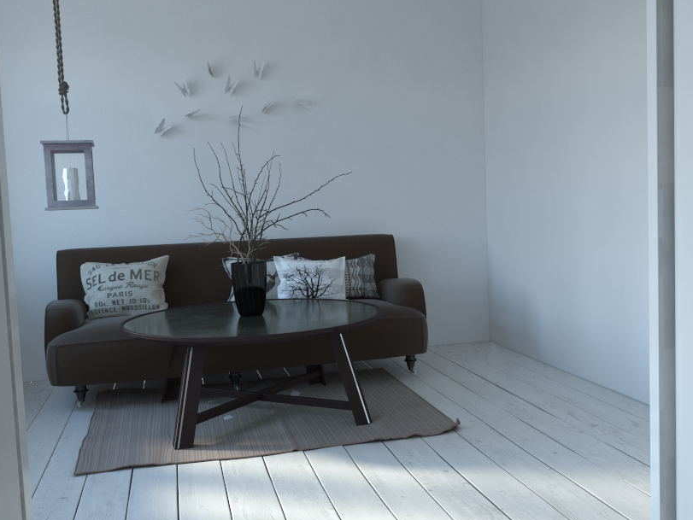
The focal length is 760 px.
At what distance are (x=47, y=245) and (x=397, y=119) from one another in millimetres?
2460

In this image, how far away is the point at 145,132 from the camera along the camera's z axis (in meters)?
4.92

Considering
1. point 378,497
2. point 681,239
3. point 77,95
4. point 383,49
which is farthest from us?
point 383,49

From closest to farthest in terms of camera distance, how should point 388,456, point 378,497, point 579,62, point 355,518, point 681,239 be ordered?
point 681,239, point 355,518, point 378,497, point 388,456, point 579,62

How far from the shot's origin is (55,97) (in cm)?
478

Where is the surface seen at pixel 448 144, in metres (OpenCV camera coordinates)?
(0.73, -0.82, 5.39)

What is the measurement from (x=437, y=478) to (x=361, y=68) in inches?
126

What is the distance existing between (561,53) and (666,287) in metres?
3.05

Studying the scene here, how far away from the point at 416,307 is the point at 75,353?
193 centimetres

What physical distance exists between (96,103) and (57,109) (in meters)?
0.24

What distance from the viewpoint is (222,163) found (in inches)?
199

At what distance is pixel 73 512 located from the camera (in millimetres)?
2678

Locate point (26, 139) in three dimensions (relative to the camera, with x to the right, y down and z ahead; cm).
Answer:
(-198, -75, 476)

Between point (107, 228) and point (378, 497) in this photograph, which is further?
point (107, 228)

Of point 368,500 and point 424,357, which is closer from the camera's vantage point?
point 368,500

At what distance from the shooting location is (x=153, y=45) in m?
4.90

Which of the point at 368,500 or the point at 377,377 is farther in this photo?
the point at 377,377

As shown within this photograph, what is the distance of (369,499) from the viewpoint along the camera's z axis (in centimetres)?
268

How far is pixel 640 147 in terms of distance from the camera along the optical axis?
12.0 ft

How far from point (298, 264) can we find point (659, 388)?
126 inches

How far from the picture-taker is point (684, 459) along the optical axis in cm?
157

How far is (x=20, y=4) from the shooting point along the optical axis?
4.71 meters

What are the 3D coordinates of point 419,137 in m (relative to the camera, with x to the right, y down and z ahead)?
(0.51, -0.87, 5.34)
